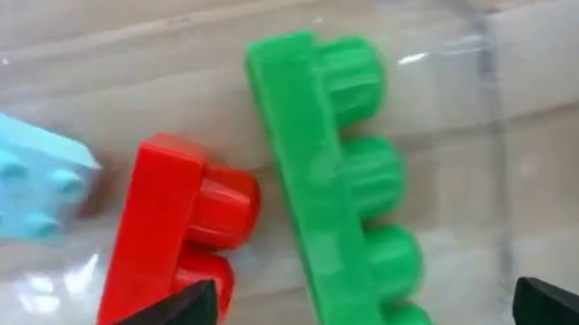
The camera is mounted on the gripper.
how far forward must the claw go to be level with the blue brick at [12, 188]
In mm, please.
25

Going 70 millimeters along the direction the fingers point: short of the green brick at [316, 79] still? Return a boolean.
False

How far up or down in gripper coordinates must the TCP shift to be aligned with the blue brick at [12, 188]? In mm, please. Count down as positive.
-21

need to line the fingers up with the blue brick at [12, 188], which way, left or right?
left

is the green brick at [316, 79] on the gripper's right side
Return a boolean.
False

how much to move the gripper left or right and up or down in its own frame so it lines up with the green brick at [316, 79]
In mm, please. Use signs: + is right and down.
[-14, -52]

